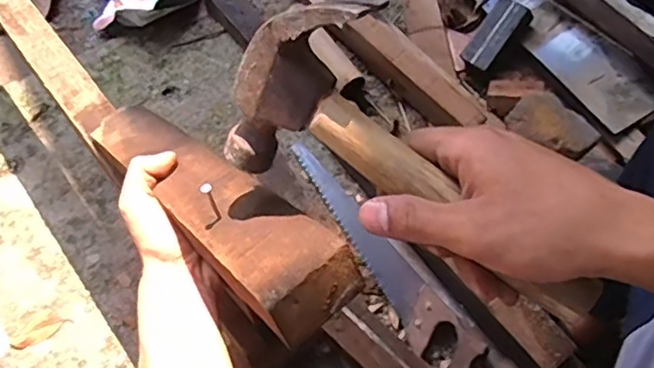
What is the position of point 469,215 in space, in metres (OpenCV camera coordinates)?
(0.065, 0.015, 0.277)

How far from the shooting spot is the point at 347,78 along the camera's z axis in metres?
0.962

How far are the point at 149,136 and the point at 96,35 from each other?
2.052 ft

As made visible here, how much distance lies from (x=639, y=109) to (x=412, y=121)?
33.7 cm

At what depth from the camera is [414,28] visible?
1.043 meters

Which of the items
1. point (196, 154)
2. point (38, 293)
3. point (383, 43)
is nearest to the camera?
point (196, 154)

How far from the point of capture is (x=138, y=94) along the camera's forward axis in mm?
988

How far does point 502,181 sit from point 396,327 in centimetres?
60.9

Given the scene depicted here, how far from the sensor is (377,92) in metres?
1.002

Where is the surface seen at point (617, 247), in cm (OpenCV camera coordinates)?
(12.6, 2.8, 26.4)

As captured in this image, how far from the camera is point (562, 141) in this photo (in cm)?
85.3

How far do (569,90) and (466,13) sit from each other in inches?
8.87

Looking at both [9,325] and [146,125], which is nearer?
[146,125]

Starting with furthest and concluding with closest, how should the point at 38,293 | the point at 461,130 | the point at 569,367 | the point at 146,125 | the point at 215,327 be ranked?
the point at 38,293
the point at 569,367
the point at 146,125
the point at 215,327
the point at 461,130

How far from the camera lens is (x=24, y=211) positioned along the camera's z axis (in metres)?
0.898

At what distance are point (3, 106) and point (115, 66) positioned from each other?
0.186 meters

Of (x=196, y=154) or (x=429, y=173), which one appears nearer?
(x=429, y=173)

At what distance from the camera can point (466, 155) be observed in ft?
0.953

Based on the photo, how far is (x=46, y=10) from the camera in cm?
109.3

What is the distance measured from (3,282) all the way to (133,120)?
1.452ft

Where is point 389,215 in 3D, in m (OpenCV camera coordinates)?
(0.031, 0.016, 0.303)

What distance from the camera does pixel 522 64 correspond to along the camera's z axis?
0.973 m

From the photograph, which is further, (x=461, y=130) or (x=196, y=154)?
(x=196, y=154)
